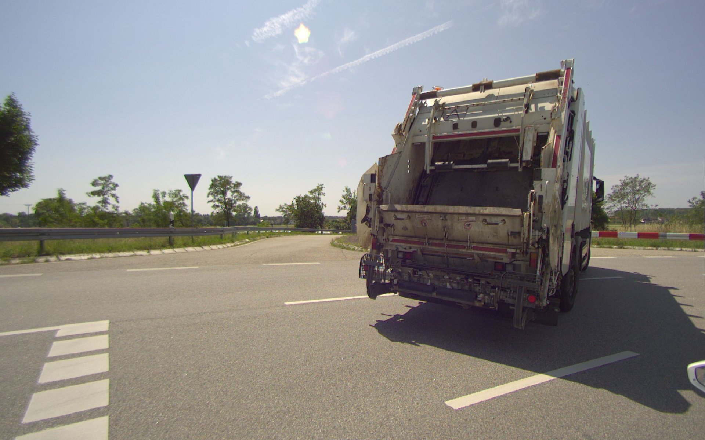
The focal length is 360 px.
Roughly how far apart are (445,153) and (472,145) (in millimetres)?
458

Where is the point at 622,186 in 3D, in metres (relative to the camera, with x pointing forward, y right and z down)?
(31.73, 23.45, -3.03)

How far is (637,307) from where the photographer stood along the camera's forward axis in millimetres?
6145

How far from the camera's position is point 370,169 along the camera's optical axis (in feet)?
17.1

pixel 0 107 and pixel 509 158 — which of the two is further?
pixel 0 107

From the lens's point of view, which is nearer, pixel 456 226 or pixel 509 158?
pixel 456 226

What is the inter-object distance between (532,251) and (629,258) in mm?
11877

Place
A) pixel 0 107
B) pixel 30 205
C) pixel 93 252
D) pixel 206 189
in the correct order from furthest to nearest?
1. pixel 206 189
2. pixel 30 205
3. pixel 0 107
4. pixel 93 252

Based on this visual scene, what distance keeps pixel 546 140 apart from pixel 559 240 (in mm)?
1259

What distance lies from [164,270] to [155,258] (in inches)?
97.9

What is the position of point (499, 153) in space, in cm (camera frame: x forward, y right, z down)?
(565, 226, -104)

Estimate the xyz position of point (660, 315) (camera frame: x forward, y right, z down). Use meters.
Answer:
(5.62, 4.75, 1.40)

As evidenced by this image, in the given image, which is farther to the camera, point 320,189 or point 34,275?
point 320,189

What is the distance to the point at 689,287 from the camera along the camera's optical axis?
8.02 meters

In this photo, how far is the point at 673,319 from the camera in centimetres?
544

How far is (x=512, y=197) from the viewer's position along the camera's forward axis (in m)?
5.12

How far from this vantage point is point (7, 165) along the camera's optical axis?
15049 millimetres

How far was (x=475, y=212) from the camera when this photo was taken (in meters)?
4.18

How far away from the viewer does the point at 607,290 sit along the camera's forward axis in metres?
7.48

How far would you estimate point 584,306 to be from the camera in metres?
6.12

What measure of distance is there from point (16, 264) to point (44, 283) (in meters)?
2.96

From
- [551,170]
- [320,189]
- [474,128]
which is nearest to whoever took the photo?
[551,170]

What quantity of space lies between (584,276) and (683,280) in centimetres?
233
